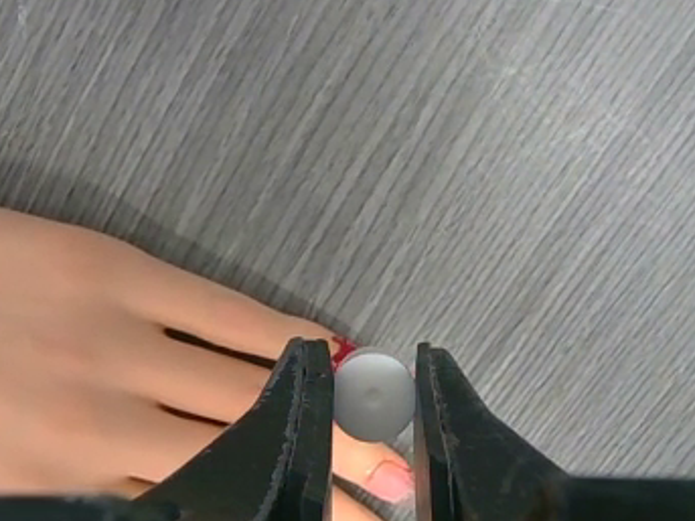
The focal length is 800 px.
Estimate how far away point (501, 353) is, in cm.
20.4
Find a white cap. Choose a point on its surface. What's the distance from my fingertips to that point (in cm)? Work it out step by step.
Where the fingertips would meet: pixel (375, 359), depth ≈ 14.9 cm
White cap: pixel (375, 398), depth ≈ 12.6 cm
Forward = object depth - fingertip depth = 12.6 - 14.9 = -2.3 cm
Right of the fingertips ≈ 0.1 cm
Down from the fingertips ≈ 0.3 cm
Distance = sqrt(forward^2 + right^2 + down^2) = sqrt((-2.3)^2 + 0.1^2 + 0.3^2) = 2.3 cm
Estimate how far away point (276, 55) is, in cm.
18.4
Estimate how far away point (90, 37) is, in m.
0.183
